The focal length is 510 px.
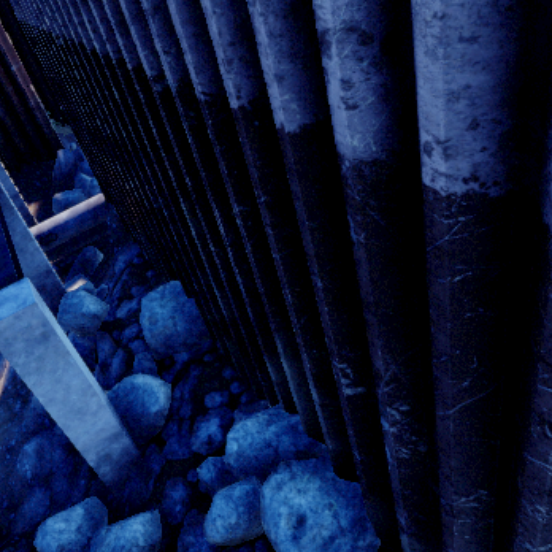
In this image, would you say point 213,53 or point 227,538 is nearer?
point 213,53

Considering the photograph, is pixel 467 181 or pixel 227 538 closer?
pixel 467 181

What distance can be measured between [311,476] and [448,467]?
281cm

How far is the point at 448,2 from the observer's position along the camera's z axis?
1426 mm

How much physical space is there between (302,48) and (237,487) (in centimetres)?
494

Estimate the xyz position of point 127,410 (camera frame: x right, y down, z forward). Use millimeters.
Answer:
(-2240, 1985, 7468)

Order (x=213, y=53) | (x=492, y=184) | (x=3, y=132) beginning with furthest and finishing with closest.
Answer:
(x=3, y=132)
(x=213, y=53)
(x=492, y=184)

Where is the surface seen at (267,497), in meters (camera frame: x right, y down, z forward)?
(-0.12, 2.27, 5.37)

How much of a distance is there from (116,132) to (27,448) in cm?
571

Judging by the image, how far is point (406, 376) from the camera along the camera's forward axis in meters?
3.07

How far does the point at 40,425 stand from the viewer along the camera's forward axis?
30.0 feet

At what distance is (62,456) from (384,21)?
8.81m

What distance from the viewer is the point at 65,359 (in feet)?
19.4

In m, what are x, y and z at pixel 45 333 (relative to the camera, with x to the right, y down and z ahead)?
(-2.66, 0.66, 5.60)

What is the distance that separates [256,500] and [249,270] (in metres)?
2.70

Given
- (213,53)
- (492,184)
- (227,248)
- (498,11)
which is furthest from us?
(227,248)

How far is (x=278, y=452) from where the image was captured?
5808mm

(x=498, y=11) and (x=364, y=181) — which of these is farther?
(x=364, y=181)

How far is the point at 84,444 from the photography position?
667 centimetres

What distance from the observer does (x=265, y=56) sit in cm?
234

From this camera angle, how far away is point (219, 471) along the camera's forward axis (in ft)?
21.4

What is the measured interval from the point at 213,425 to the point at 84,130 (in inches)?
229

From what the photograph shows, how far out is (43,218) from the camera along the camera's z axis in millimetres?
16815
